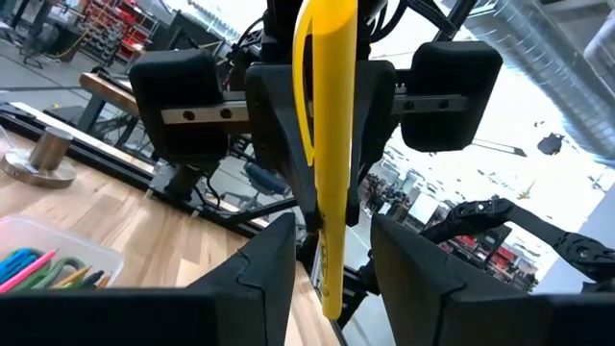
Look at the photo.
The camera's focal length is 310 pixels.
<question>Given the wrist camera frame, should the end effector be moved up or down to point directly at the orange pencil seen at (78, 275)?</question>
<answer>down</answer>
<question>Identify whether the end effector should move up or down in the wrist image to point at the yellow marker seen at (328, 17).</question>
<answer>up</answer>
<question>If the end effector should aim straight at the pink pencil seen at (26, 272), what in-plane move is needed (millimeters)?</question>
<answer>left by 299 and down by 144</answer>
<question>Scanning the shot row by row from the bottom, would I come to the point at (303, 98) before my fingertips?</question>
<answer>no</answer>
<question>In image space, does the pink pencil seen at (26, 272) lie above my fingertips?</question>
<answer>no</answer>
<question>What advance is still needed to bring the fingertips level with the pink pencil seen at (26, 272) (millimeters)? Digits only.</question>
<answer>164</answer>
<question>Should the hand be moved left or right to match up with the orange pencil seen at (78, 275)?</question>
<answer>left</answer>
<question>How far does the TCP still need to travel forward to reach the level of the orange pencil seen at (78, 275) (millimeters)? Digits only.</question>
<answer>189</answer>
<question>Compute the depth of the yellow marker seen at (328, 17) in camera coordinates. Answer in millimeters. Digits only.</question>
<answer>75</answer>
